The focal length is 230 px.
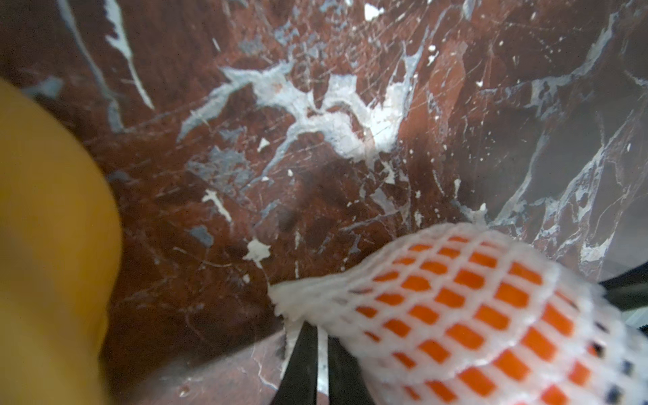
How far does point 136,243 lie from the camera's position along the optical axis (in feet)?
0.239

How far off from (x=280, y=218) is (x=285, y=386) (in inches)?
1.97

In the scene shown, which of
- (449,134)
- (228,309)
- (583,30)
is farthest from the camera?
(583,30)

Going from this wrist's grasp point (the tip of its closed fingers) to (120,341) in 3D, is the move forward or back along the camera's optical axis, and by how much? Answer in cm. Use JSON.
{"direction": "back", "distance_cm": 1.8}

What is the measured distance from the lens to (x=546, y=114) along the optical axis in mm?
141

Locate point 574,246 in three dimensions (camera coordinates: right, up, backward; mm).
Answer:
(225, -37, -202)

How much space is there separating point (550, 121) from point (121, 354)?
0.803 feet

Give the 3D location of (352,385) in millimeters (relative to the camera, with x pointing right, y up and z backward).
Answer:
(8, -47, -62)

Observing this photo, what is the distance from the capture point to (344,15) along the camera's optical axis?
81mm

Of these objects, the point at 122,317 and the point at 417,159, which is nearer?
the point at 122,317

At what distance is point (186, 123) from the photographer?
70 mm

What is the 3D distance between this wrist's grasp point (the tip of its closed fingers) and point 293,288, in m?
0.020

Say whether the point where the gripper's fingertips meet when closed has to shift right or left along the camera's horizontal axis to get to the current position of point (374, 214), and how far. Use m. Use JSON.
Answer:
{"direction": "right", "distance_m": 0.024}

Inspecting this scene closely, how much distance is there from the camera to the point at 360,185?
0.100 meters

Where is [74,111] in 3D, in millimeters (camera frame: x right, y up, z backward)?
(-66, 23, -60)

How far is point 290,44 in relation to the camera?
0.076 meters

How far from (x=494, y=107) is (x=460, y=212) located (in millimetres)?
55

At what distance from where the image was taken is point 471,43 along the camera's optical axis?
10.5 centimetres

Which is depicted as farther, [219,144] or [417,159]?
[417,159]

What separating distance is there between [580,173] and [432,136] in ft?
0.529

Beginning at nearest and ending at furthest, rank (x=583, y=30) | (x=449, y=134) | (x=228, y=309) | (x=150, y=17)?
(x=150, y=17), (x=228, y=309), (x=449, y=134), (x=583, y=30)

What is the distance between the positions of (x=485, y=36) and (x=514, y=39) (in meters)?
0.022

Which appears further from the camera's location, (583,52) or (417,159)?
(583,52)

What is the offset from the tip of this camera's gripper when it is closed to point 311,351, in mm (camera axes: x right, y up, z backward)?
(-4, 4, 20)

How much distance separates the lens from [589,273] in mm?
231

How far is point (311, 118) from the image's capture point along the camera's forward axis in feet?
0.279

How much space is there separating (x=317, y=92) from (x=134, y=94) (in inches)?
2.19
